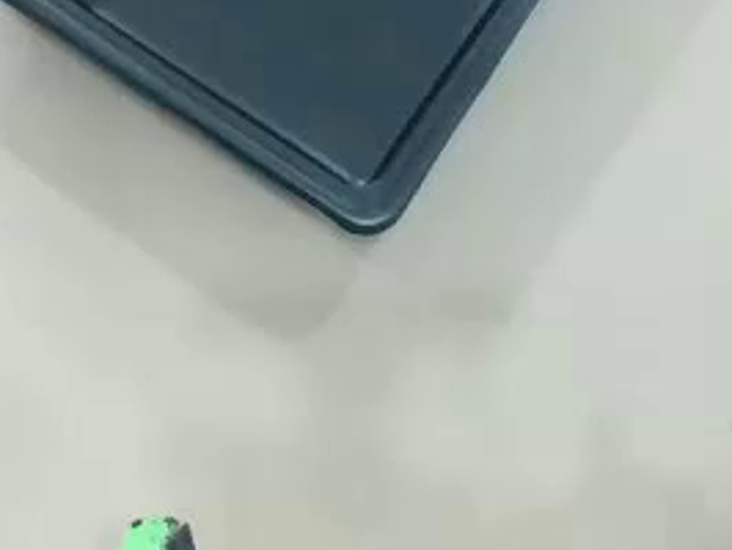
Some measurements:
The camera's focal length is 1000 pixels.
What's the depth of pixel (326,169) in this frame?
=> 24.9 cm
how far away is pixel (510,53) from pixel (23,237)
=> 13.7 cm
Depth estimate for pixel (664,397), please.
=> 25.1 cm
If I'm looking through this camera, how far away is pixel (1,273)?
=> 24.9 cm
